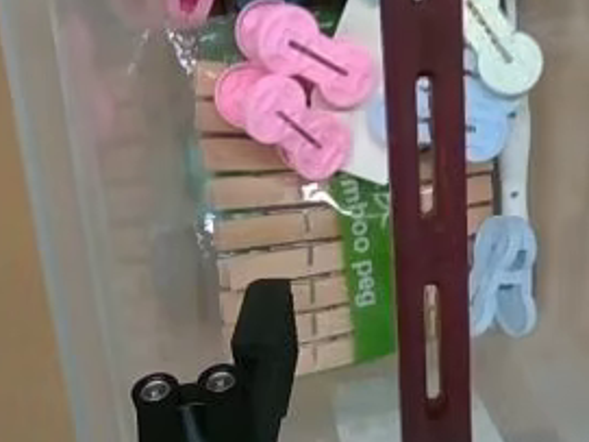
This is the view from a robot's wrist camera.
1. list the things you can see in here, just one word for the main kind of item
pegs
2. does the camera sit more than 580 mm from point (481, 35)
no
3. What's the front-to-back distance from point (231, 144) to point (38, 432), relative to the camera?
68 mm
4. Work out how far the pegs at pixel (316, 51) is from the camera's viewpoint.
310 mm
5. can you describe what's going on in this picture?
it's a look down into a cloudy see-through plastic tub holding a clear packet of wooden pegs with a green label, plus some colourful plastic pegs. a dark maroon bar with slots cuts across the right side, and a black gripper-like part pokes in from the bottom.
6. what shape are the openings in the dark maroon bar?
long narrow slots with rounded ends
